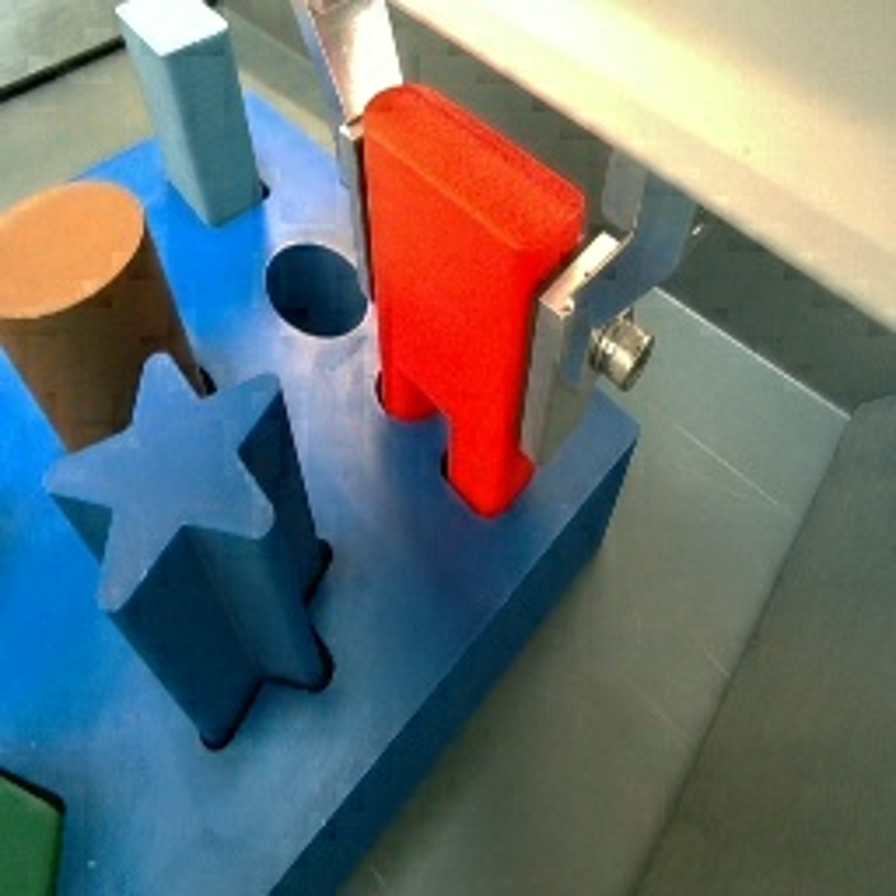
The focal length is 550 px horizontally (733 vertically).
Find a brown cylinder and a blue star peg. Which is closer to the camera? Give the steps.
Brown cylinder: at (85, 299), depth ≈ 12.0 cm
Blue star peg: at (197, 516), depth ≈ 9.7 cm
Compare the depths: 9.7 < 12.0
Closer: blue star peg
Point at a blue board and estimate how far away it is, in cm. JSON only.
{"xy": [425, 603], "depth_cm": 13.9}
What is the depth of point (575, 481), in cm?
15.8
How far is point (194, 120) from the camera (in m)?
0.190
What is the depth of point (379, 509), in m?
0.153
